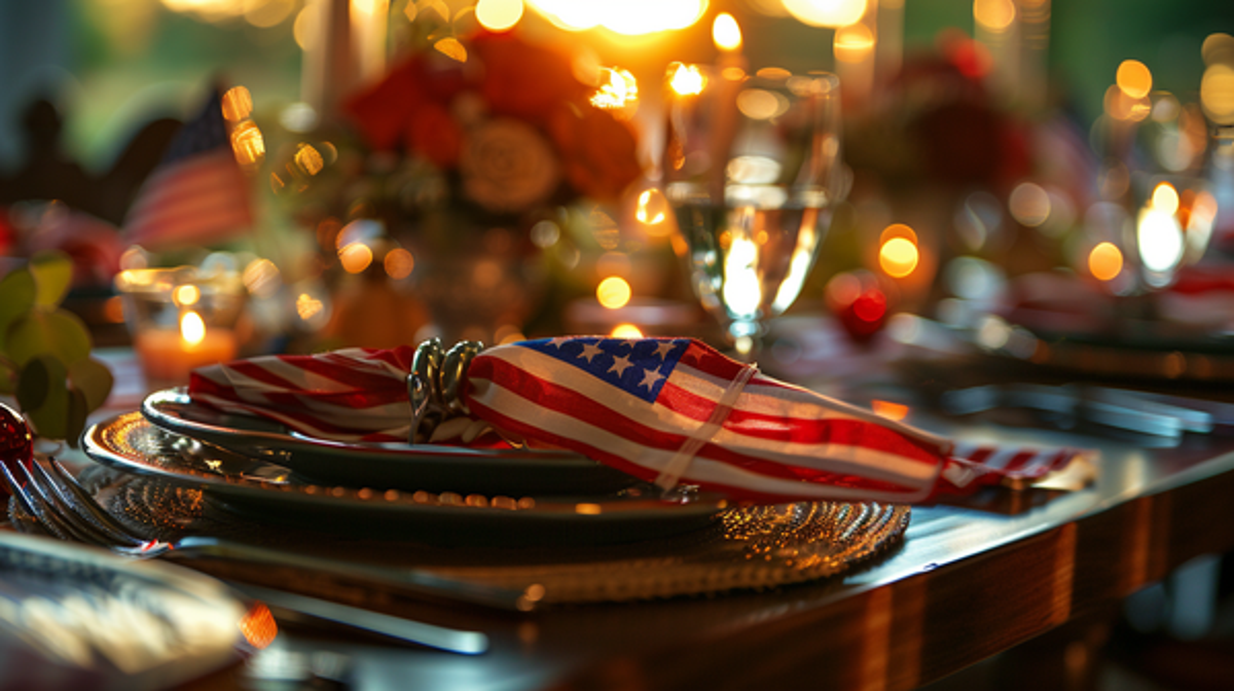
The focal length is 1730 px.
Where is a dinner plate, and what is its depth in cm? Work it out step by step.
Position in the image: (391, 506)
Edge pixels: (89, 451), (718, 513)
Span in the image = sqrt((718 - 89)**2 + (513 - 451)**2) = 632 px
Actual span ~ 24.8 cm
Depth = focal length * actual span / span in the image = 1730 * 24.8 / 632 = 67.9 cm
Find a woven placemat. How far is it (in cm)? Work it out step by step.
Position in the image: (550, 566)
Edge pixels: (13, 517), (895, 541)
Span in the image = sqrt((895 - 13)**2 + (541 - 517)**2) = 882 px
Actual span ~ 35.0 cm
Depth = focal length * actual span / span in the image = 1730 * 35.0 / 882 = 68.7 cm
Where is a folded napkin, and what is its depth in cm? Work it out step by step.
Position in the image: (634, 418)
Edge pixels: (202, 369), (1060, 467)
Span in the image = sqrt((1060 - 202)**2 + (467 - 369)**2) = 864 px
Actual span ~ 36.2 cm
Depth = focal length * actual span / span in the image = 1730 * 36.2 / 864 = 72.5 cm
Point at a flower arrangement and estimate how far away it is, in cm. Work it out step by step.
Position in the image: (492, 134)
Edge pixels: (348, 118), (634, 149)
Span in the image = sqrt((634 - 348)**2 + (149 - 118)**2) = 288 px
Actual span ~ 22.0 cm
Depth = focal length * actual span / span in the image = 1730 * 22.0 / 288 = 132.2 cm
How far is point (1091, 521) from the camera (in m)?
0.808
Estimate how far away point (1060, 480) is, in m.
0.861
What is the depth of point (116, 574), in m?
0.539
